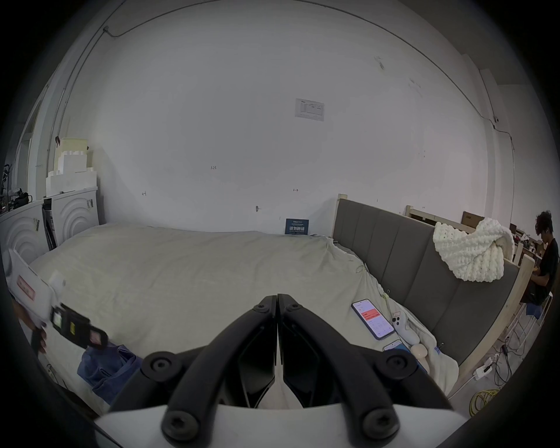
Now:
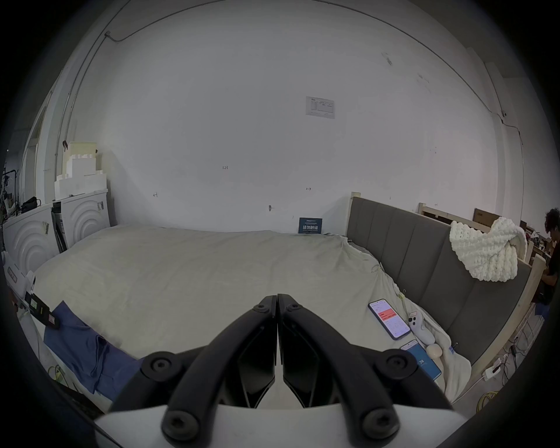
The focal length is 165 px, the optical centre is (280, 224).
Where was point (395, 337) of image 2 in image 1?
[379, 337]
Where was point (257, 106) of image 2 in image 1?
[247, 107]
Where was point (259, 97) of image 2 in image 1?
[249, 98]
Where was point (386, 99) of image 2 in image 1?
[376, 102]
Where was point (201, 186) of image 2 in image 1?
[190, 186]
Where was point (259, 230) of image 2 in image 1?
[245, 231]
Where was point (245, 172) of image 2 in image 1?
[233, 172]
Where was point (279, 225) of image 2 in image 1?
[266, 225]
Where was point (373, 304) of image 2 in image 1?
[356, 304]
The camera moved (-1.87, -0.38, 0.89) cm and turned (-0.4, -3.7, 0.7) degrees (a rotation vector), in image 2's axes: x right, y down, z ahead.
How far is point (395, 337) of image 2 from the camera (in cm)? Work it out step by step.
Same point in image 1: (379, 337)
Lens distortion: too large to triangulate
Estimated depth ≈ 32.2 cm
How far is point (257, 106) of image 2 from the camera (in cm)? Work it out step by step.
Same point in image 1: (247, 107)
Lens distortion: too large to triangulate
Estimated depth ≈ 100.0 cm
